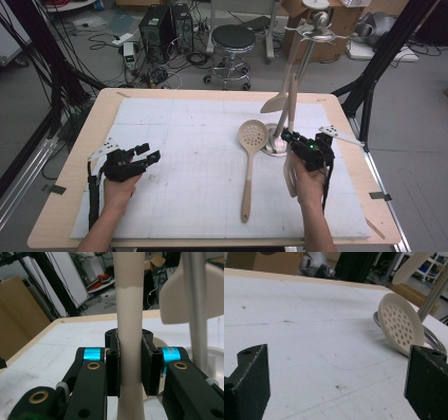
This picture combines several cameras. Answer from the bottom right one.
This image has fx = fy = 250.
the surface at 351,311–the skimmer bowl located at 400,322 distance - 8.9 cm.
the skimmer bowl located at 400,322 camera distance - 41.3 cm.
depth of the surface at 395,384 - 30.1 cm.
